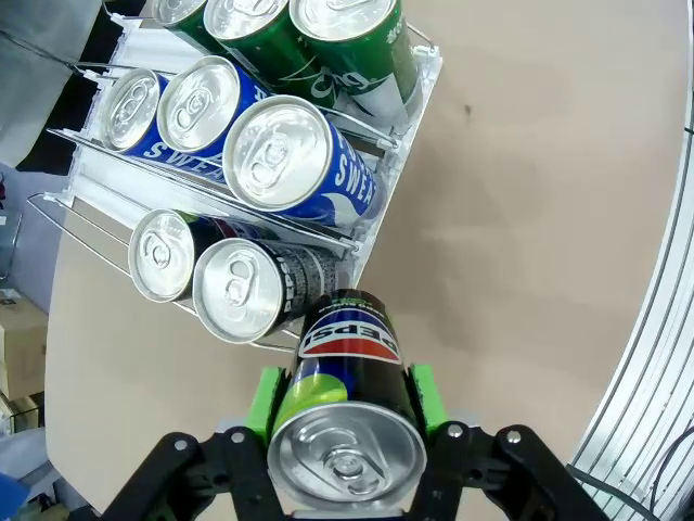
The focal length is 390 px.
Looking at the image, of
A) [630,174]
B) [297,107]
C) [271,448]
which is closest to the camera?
[271,448]

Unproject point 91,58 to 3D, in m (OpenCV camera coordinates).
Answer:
(-0.342, -0.275, 0.387)

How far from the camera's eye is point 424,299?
0.288 metres

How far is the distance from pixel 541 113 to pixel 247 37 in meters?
0.220

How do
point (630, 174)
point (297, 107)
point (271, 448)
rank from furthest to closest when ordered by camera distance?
point (630, 174) → point (297, 107) → point (271, 448)

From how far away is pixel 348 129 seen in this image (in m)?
0.287

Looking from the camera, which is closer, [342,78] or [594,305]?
[342,78]

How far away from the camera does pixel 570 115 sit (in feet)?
0.833

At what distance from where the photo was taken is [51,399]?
1.378 feet

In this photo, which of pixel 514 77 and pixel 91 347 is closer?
pixel 514 77

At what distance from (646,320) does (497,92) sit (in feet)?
1.010

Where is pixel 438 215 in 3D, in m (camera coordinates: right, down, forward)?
(0.067, -0.037, 0.284)

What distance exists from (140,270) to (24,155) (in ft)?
1.406

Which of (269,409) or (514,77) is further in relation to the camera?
(514,77)

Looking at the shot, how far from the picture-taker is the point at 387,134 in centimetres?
28.3

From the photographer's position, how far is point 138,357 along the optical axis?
1.192ft

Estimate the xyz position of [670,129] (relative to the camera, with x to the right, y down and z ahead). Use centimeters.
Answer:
(26.8, -11.2, 22.9)

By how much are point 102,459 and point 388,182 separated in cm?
48.5

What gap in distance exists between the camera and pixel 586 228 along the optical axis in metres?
0.255

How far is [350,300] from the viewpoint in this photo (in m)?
0.183

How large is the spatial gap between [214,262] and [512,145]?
0.738ft

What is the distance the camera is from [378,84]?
0.203m

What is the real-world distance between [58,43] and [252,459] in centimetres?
55.0
